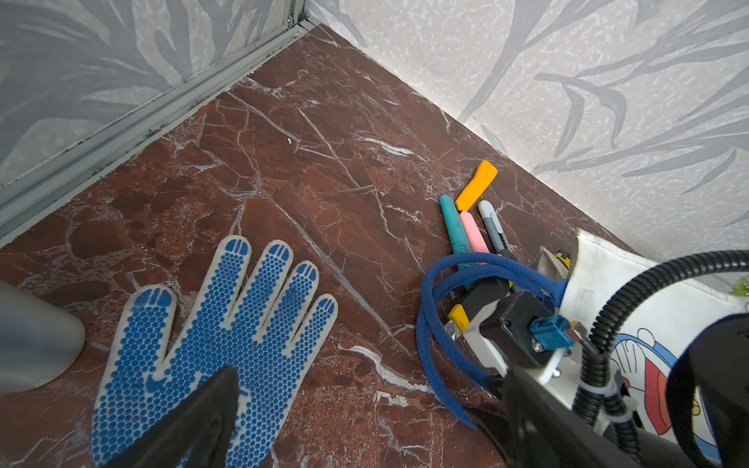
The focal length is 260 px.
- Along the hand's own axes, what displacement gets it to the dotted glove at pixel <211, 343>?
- Move the gripper 0.129 m to the left, 0.080 m down and 0.087 m forward.
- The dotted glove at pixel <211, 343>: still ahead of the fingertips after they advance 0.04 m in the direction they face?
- Yep.
